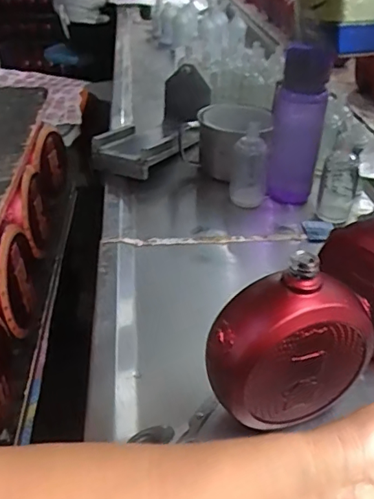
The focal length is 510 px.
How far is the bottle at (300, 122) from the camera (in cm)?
72.4
